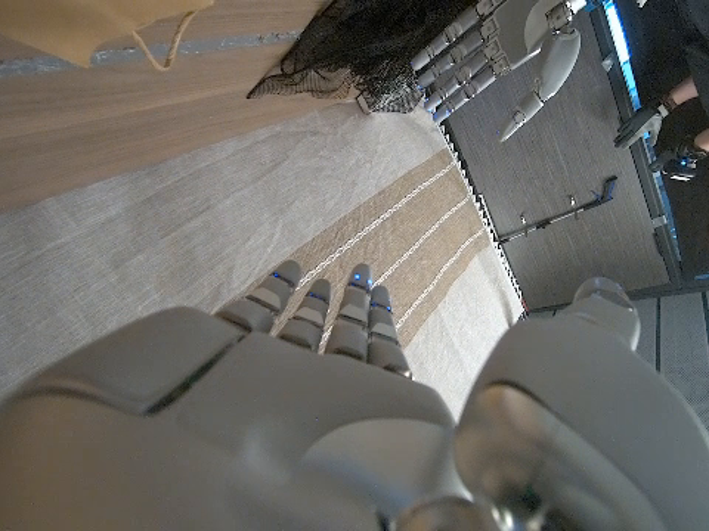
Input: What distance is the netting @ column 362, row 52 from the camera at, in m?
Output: 0.478m.
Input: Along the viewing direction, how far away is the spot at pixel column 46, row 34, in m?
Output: 0.194m.
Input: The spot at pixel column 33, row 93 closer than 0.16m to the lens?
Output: No.
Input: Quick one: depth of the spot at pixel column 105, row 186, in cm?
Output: 53.0cm.
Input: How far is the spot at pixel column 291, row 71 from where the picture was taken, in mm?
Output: 493mm.
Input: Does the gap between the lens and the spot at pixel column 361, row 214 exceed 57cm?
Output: Yes.
